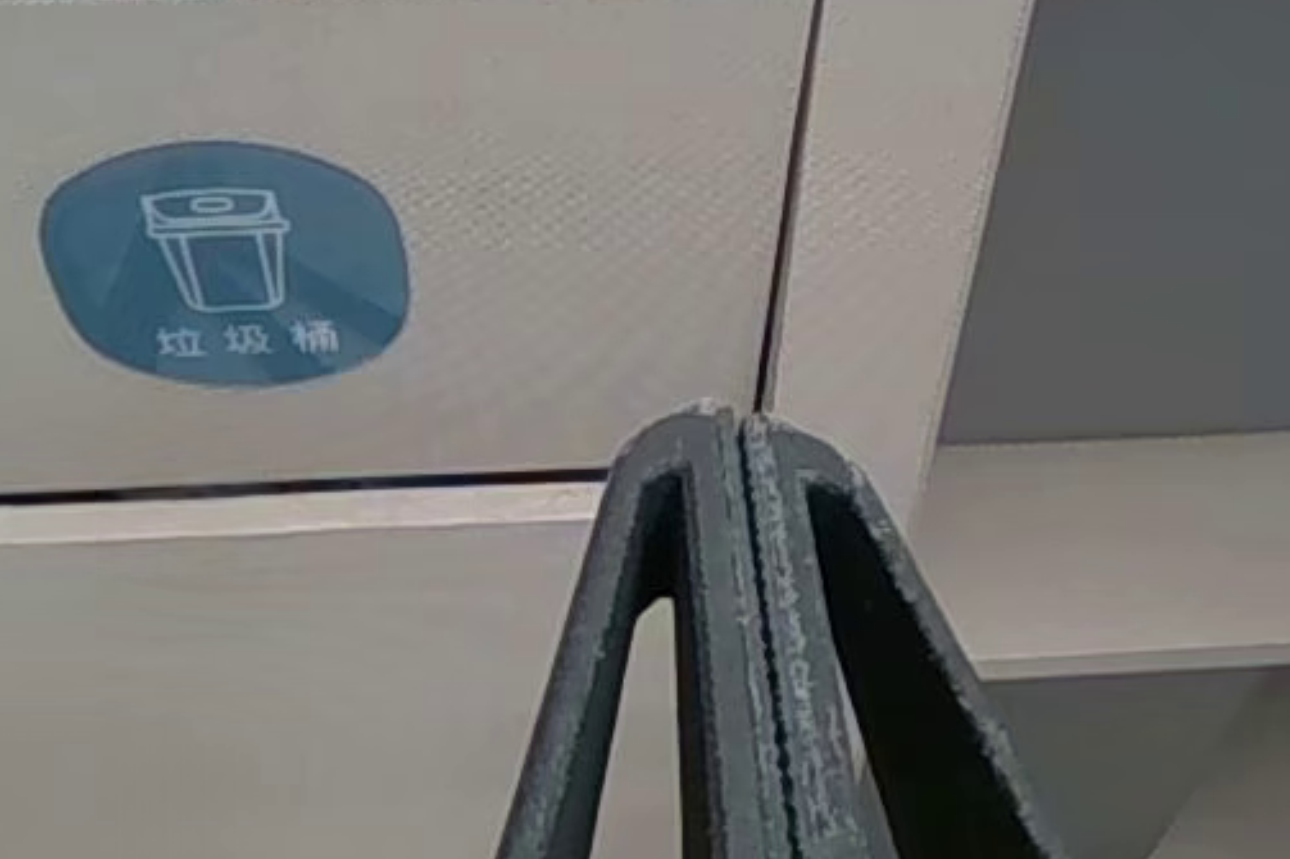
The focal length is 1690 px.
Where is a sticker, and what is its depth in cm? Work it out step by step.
Position in the image: (216, 239)
Edges: (44, 264), (406, 264)
Size in the image = 406 - 44 = 362 px
Real size: about 10.0 cm
Depth = focal length * real size / size in the image = 1690 * 10.0 / 362 = 46.7 cm
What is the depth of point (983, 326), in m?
0.665
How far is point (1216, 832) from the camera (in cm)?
106.5
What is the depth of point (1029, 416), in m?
0.713
